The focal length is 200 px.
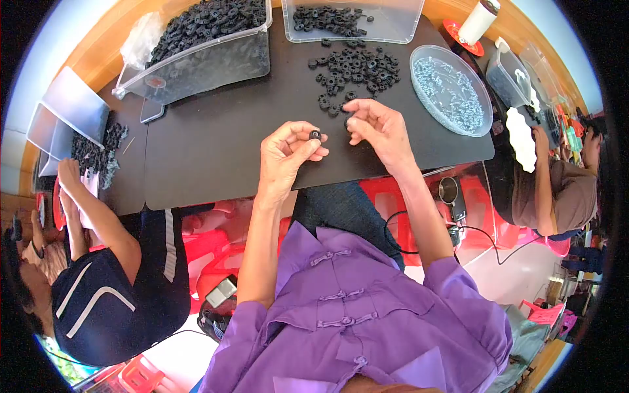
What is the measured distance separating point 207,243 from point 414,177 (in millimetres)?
998

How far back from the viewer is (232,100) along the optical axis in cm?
37.6

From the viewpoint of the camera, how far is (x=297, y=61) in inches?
14.17

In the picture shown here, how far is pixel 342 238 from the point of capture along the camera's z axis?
1.372 ft

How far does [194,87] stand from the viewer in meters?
0.308

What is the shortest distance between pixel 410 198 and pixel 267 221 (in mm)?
214

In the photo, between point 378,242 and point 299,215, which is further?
point 299,215

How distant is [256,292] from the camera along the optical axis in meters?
0.301

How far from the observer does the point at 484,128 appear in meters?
0.300

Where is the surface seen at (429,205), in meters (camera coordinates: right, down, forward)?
(0.188, 0.028, 0.263)

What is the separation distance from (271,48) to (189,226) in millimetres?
1000

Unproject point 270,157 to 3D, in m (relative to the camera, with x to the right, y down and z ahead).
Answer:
(-0.046, -0.039, 0.257)

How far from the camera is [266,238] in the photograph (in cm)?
29.4

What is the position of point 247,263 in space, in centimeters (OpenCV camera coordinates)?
(-9.2, 12.2, 29.3)

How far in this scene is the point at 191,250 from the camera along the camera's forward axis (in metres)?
0.839

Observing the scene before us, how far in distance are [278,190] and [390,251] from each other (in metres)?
0.318

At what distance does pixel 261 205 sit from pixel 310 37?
371mm

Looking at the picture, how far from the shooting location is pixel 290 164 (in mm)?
260

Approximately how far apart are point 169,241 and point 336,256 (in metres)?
0.525
